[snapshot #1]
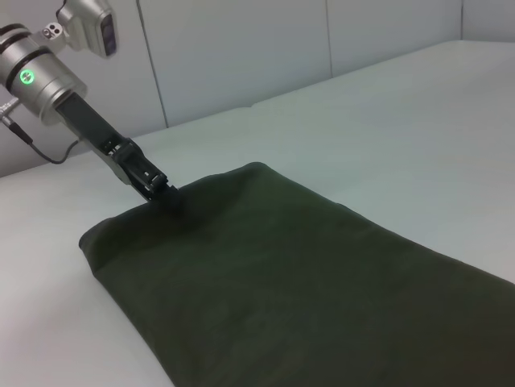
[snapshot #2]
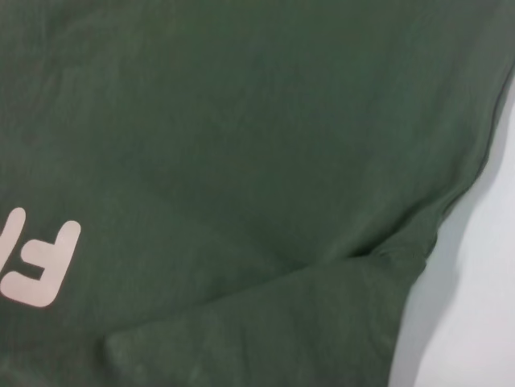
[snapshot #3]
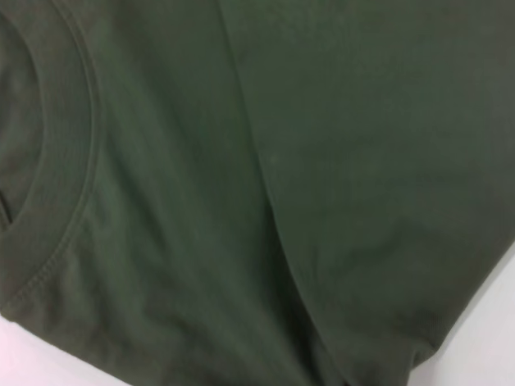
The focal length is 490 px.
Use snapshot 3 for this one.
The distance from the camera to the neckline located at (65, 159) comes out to 9 inches.
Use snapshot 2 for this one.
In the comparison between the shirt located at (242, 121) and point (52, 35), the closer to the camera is the shirt located at (242, 121).
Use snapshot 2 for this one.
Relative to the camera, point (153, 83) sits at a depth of 11 inches.
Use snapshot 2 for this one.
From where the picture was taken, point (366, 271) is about 9 inches away.
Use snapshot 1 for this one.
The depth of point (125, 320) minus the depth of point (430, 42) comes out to -30 inches.
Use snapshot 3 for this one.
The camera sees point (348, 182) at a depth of 8 inches.
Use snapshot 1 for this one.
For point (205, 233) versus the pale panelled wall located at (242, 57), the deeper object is the pale panelled wall located at (242, 57).
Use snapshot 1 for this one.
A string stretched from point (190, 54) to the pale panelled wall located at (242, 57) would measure 4 inches.
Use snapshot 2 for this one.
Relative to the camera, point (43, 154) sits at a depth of 11 inches.
